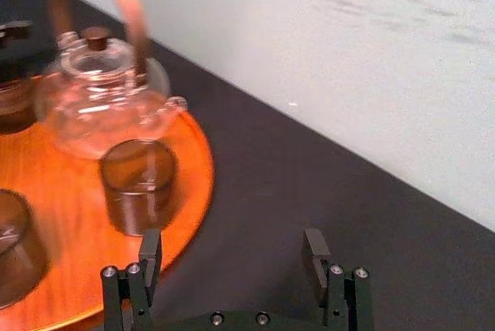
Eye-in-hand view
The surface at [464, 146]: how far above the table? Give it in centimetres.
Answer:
6.9 cm
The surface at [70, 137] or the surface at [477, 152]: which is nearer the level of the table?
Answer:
the surface at [70, 137]
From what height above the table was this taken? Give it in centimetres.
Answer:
27.5 cm
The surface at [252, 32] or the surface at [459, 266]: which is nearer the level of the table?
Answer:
the surface at [459, 266]
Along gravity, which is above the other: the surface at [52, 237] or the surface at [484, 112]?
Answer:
the surface at [484, 112]
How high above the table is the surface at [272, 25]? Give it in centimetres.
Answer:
10.7 cm
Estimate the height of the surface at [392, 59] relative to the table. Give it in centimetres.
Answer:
12.4 cm
